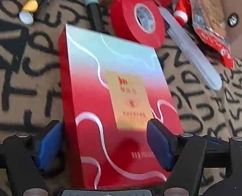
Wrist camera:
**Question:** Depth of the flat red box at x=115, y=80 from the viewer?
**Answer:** 0.176 metres

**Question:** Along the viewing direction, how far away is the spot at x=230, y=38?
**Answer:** 0.368 metres

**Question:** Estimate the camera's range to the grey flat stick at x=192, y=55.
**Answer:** 0.302 metres

